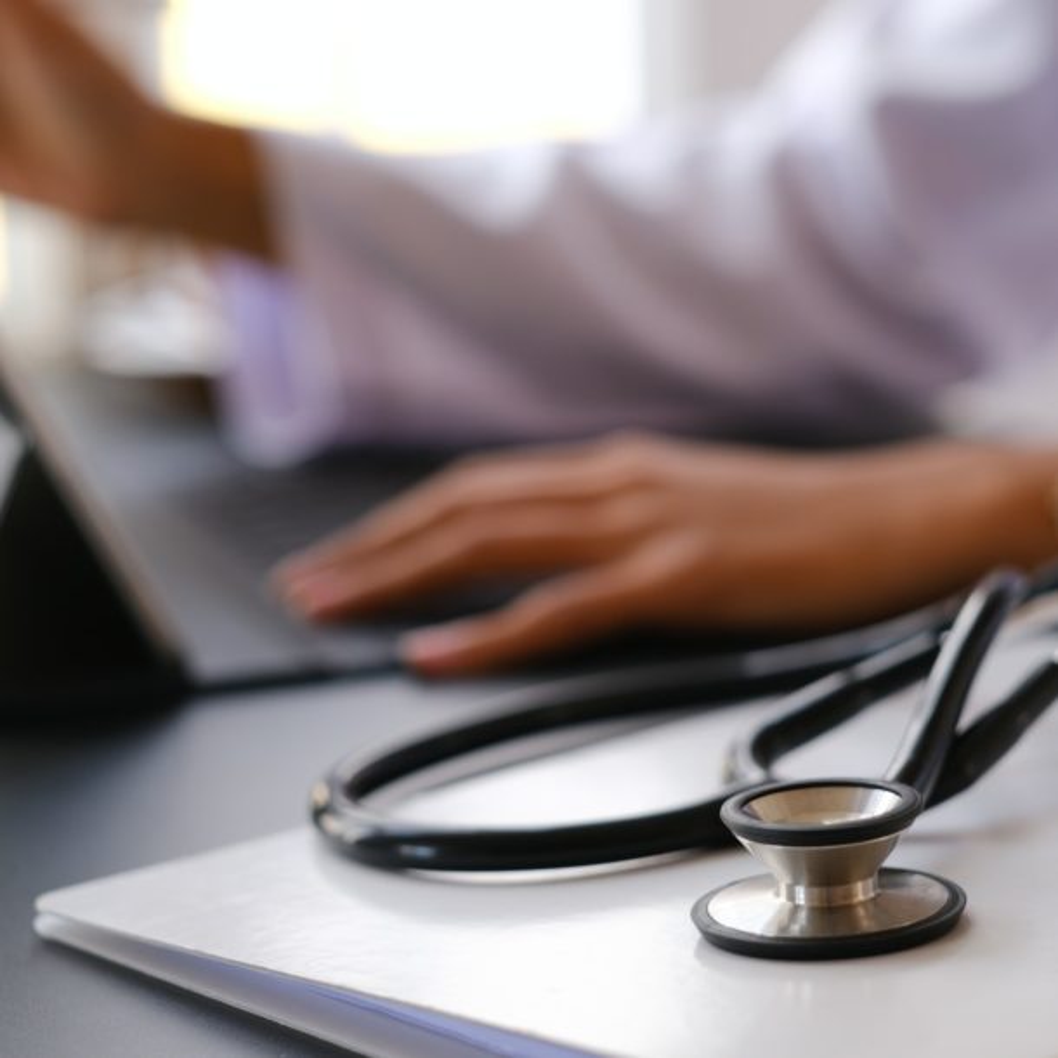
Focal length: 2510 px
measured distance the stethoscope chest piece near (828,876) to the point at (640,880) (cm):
4.5
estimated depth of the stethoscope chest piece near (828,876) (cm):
41.8
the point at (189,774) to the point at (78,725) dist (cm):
6.0
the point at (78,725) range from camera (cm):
60.5
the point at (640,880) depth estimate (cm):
45.1
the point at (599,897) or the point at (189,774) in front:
point at (599,897)
